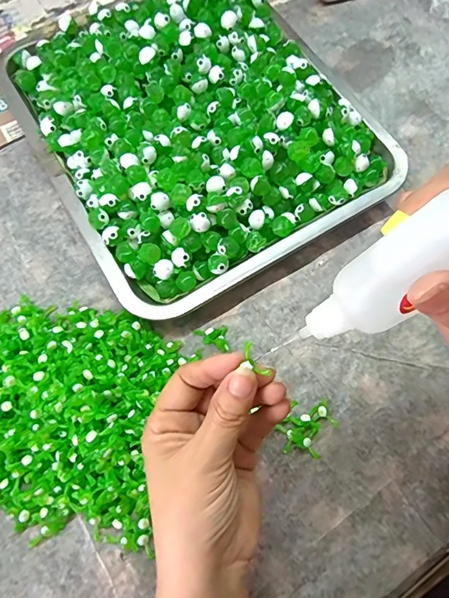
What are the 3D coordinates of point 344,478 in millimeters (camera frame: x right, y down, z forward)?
(81, 121, 277)

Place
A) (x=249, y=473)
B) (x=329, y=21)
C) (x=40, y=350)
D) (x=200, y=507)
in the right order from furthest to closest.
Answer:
(x=329, y=21), (x=40, y=350), (x=249, y=473), (x=200, y=507)

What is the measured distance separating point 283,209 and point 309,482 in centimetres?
20.5

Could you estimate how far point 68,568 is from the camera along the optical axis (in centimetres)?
26.6

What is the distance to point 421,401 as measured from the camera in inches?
11.43

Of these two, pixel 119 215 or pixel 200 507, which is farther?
pixel 119 215

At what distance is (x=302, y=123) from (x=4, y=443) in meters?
0.319

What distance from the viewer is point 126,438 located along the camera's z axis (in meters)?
0.271

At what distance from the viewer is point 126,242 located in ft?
1.041

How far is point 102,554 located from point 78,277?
19.5 centimetres

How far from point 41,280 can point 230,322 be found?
5.96 inches

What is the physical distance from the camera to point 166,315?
12.00 inches

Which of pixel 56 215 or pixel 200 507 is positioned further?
pixel 56 215

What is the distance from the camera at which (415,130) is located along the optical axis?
0.374m

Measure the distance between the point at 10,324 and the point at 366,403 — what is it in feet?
0.864

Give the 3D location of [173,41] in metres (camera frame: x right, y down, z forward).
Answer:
(-0.044, -0.221, 0.358)

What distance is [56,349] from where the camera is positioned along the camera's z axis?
0.298 meters

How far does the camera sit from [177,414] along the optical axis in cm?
22.8

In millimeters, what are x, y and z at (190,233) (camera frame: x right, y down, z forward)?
(-25, -49, 312)

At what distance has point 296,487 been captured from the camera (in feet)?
0.905

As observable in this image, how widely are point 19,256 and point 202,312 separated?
0.154 meters

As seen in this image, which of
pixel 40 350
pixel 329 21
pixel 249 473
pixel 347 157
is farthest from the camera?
pixel 329 21
